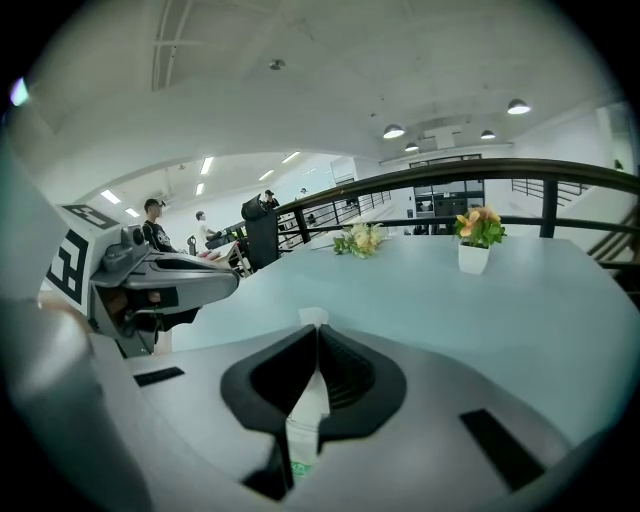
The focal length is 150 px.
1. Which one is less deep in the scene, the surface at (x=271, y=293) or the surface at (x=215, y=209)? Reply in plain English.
Looking at the surface at (x=271, y=293) and the surface at (x=215, y=209), the camera sits closer to the surface at (x=271, y=293).
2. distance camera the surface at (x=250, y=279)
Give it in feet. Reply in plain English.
The estimated depth of the surface at (x=250, y=279) from the camera is 1.9 feet.
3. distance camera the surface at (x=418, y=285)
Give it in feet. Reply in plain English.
The image puts the surface at (x=418, y=285) at a depth of 0.9 feet.
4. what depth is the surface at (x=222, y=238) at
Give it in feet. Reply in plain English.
The camera sees the surface at (x=222, y=238) at a depth of 9.2 feet.
